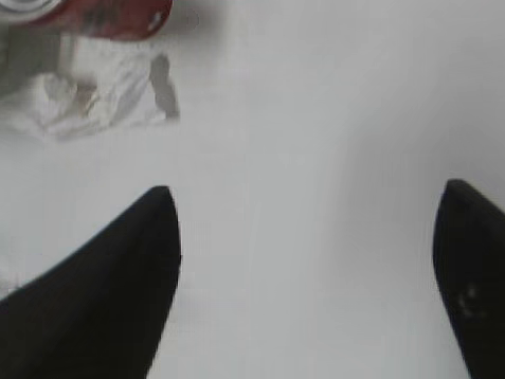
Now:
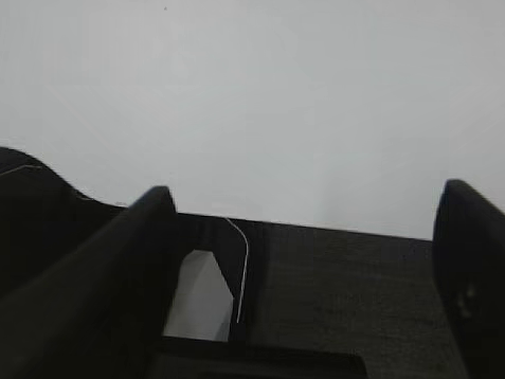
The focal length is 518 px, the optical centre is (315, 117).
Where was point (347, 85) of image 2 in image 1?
out of view
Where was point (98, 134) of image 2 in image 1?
out of view
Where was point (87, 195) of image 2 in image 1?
out of view
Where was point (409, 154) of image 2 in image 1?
out of view
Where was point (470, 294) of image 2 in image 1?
on the gripper
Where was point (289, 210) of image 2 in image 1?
out of view
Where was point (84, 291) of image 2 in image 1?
on the gripper
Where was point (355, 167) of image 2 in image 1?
out of view
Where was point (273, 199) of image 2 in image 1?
out of view
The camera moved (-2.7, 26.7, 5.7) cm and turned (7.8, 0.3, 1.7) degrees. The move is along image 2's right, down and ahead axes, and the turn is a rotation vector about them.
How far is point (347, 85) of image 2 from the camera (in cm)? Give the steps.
Match in image 1: out of view, so can't triangulate
Depth by eye ≈ 27.7 cm
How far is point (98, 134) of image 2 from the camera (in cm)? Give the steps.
Match in image 1: out of view, so can't triangulate
Depth by eye ≈ 27.2 cm
